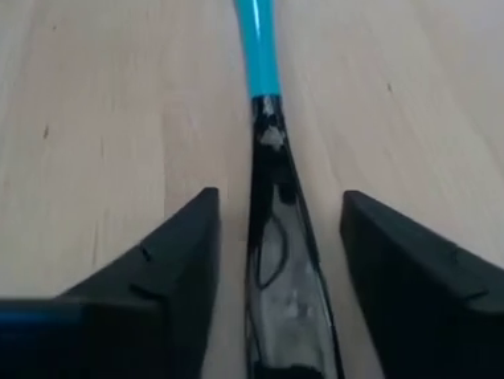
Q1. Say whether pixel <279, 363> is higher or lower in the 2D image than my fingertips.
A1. Lower.

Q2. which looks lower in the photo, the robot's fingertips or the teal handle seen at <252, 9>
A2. The robot's fingertips.

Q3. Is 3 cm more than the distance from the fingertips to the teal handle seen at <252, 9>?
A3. Nope.

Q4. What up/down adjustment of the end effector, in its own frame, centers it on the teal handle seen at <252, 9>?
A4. 4.7 cm up.

